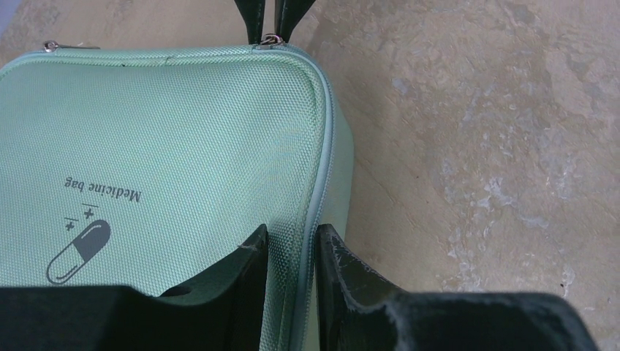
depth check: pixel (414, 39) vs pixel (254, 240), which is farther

pixel (414, 39)

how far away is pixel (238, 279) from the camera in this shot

8.5 cm

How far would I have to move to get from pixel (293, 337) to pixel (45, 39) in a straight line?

45.1 cm

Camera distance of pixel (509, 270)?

19.0 cm

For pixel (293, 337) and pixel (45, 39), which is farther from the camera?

pixel (45, 39)

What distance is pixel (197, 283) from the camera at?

8.2 cm

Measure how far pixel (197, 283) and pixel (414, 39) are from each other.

23.4 cm

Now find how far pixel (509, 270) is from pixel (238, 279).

17.7 cm

